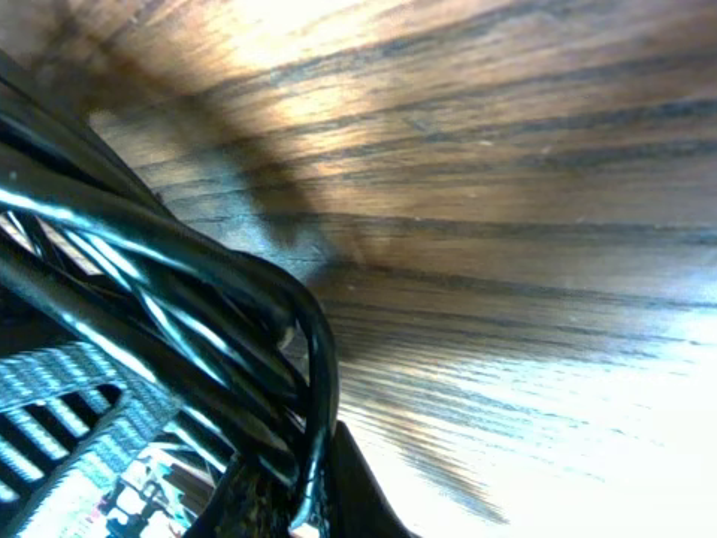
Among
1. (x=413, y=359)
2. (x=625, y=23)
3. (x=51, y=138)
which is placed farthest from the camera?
(x=413, y=359)

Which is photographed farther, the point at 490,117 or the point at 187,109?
the point at 187,109

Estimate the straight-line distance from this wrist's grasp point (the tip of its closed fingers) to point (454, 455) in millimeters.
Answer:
34

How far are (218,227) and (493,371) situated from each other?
54mm

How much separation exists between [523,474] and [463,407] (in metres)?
0.02

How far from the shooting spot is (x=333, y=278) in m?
0.08

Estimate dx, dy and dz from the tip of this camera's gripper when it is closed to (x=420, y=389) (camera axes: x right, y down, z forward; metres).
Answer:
(0.021, -0.011, 0.000)

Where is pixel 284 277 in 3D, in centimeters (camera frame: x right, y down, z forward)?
(-1.2, 0.1, 7.7)

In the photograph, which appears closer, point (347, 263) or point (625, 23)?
point (625, 23)

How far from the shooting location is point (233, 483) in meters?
0.07

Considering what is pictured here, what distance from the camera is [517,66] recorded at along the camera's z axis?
1.73 inches

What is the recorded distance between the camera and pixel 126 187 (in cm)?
6.5

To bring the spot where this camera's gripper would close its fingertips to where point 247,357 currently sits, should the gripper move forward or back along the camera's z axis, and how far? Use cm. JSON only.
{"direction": "back", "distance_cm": 1.9}

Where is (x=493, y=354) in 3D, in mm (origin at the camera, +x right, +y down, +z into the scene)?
(20, 13, 76)

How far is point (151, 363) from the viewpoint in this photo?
6.9 centimetres

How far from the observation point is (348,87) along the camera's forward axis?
0.176ft

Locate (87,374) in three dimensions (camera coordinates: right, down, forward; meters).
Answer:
(-0.042, 0.017, 0.072)

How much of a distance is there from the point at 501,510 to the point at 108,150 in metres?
0.11

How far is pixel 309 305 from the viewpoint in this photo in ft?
0.26

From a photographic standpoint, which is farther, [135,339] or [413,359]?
[413,359]

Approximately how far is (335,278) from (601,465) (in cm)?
5.3

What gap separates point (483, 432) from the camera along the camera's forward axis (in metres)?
0.10

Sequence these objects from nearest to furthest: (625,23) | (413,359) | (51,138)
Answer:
(625,23) → (51,138) → (413,359)

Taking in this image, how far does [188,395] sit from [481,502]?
0.274 feet

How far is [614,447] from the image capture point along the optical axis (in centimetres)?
7.7

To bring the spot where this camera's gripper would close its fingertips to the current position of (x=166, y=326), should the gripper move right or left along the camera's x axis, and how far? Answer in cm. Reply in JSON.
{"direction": "left", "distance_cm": 1.9}

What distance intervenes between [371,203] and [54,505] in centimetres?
7.0
